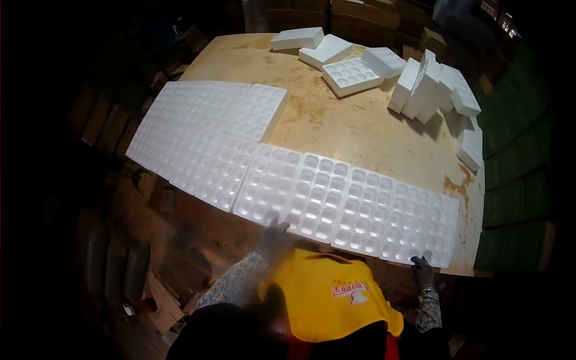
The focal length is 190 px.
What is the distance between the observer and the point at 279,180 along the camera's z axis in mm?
668

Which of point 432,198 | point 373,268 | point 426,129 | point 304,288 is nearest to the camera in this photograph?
point 304,288

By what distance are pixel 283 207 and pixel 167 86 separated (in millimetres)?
1175

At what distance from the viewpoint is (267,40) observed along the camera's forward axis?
1.048m

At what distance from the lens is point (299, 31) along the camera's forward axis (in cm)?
87.6

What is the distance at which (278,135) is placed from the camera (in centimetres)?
79.5

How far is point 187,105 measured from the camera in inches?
35.41

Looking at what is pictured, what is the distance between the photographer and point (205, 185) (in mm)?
717

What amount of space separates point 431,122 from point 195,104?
1.292 metres

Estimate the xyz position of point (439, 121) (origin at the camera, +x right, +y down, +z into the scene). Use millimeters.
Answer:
(864, -292, 709)

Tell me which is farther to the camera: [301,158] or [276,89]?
[276,89]

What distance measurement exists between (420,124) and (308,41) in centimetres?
76.1

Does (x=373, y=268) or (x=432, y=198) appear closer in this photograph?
(x=432, y=198)

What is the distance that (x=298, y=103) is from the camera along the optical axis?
33.13 inches

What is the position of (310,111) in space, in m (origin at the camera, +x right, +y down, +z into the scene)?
(0.130, -0.291, 0.816)

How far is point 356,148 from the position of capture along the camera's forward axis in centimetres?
73.5

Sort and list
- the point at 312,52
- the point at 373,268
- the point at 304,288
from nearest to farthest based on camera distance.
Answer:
the point at 304,288, the point at 312,52, the point at 373,268

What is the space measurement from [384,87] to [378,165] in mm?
470

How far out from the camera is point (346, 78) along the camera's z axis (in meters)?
0.773

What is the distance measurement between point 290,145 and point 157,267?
168.7cm

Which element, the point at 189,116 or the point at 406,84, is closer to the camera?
the point at 406,84

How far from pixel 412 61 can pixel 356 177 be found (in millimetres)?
713

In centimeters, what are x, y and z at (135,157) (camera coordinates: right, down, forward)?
(-88.7, -10.5, 84.7)
